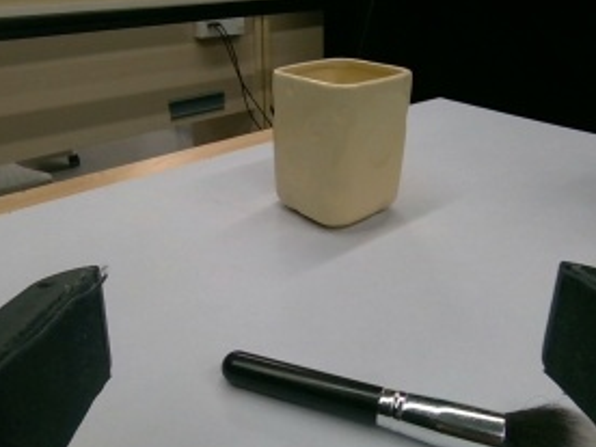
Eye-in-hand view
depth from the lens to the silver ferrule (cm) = 19.3
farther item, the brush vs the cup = cup
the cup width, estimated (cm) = 9.7
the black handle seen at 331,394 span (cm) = 7.5
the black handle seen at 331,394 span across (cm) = 1.6
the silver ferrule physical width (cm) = 1.8
